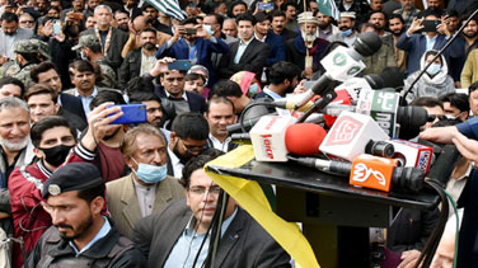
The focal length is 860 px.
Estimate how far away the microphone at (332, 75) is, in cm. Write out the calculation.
Edge pixels: (286, 100), (382, 41)
Actual size across the view ≈ 26.2 cm
Size in the image = √((382 - 286)² + (100 - 41)²) = 113 px
Depth = focal length · actual size / size in the image = 860 · 26.2 / 113 = 199.4 cm
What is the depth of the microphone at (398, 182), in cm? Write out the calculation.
Edge pixels: (289, 161), (425, 175)
Actual size across the view ≈ 26.4 cm
Size in the image = √((425 - 289)² + (175 - 161)²) = 137 px
Depth = focal length · actual size / size in the image = 860 · 26.4 / 137 = 165.7 cm
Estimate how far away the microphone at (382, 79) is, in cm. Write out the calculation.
Edge pixels: (364, 78), (405, 77)
Actual size across the view ≈ 10.5 cm
Size in the image = √((405 - 364)² + (78 - 77)²) = 41 px
Depth = focal length · actual size / size in the image = 860 · 10.5 / 41 = 220.2 cm
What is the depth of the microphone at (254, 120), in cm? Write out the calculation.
Edge pixels: (228, 128), (324, 114)
Actual size across the view ≈ 23.9 cm
Size in the image = √((324 - 228)² + (128 - 114)²) = 97 px
Depth = focal length · actual size / size in the image = 860 · 23.9 / 97 = 211.9 cm
